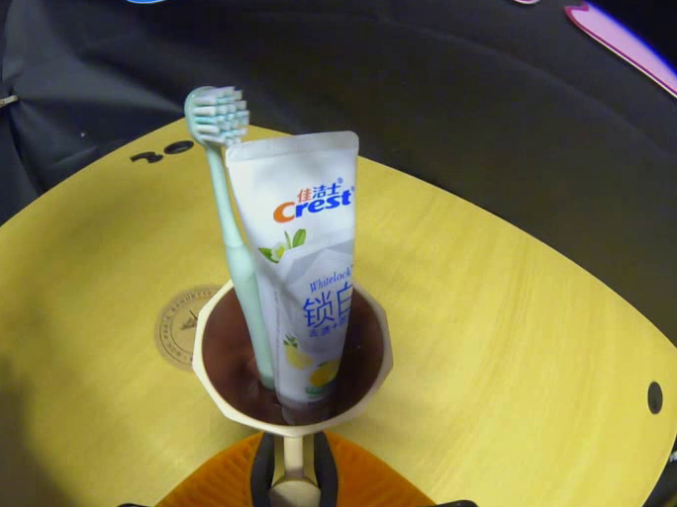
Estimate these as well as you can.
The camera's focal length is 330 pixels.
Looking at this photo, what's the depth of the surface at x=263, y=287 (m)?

About 0.100 metres from the camera.

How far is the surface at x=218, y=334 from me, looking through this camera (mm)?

Looks like 116 millimetres.

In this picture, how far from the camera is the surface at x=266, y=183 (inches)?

That's 3.0 inches.

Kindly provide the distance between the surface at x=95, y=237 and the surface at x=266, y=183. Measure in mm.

Somewhere around 376 millimetres.

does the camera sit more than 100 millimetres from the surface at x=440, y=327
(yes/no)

yes

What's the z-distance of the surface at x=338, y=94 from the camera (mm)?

Approximately 382 millimetres.

